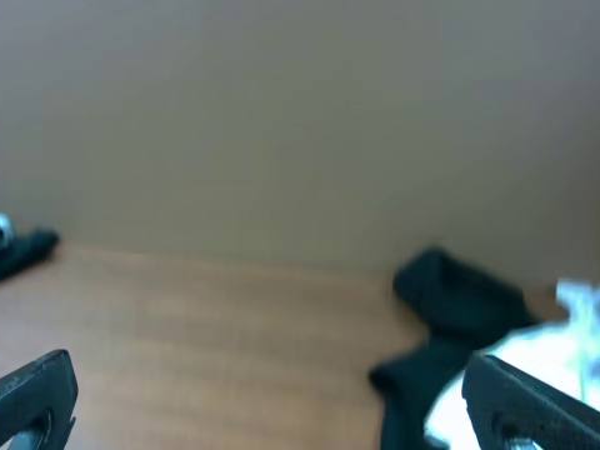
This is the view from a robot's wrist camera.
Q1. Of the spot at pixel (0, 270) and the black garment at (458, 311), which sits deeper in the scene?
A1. The spot at pixel (0, 270).

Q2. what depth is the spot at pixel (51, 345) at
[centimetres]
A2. 44.1 cm.

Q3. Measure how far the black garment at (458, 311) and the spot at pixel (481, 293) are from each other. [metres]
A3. 0.077 m.

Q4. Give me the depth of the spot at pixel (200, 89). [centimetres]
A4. 58.2 cm.

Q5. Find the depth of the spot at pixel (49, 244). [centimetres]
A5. 65.8 cm.

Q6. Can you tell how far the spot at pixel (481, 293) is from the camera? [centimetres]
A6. 53.3 cm.

